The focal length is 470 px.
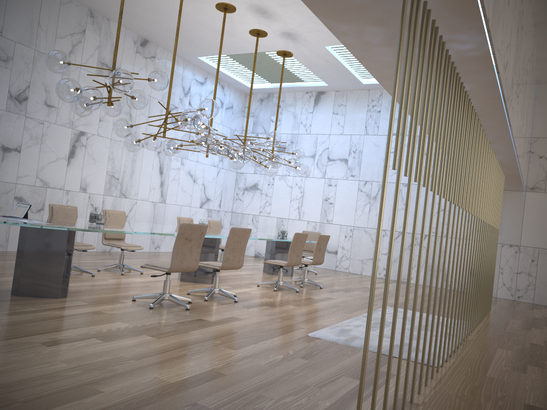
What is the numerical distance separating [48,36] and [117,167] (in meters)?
3.00

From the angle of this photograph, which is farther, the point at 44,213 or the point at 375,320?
the point at 44,213

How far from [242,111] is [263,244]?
4196mm

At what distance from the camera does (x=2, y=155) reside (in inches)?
331

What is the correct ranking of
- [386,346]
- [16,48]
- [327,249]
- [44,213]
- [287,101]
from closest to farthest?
1. [386,346]
2. [16,48]
3. [44,213]
4. [327,249]
5. [287,101]

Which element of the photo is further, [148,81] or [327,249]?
[327,249]

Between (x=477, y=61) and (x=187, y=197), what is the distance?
10.1 m

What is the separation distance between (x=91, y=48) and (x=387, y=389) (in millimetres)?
9428

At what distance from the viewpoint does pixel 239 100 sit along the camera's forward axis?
1455cm

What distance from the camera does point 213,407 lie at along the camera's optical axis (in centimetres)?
279

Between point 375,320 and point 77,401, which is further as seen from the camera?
point 375,320

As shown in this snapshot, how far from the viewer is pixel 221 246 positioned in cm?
1020

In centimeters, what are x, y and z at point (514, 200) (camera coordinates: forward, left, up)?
(1093, -557, 9)

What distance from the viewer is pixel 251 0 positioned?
334 inches

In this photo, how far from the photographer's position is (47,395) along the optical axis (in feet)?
8.78

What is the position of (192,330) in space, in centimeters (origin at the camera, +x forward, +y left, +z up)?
(453, 78, -120)

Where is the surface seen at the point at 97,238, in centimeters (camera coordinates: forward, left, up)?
(1037, 385, -74)

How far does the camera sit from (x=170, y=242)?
1243 cm

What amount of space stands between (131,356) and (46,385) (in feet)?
2.56

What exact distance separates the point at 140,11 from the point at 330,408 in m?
8.87

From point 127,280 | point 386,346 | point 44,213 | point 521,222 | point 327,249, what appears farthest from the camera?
point 327,249

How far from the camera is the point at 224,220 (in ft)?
47.3

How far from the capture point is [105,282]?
21.7 ft
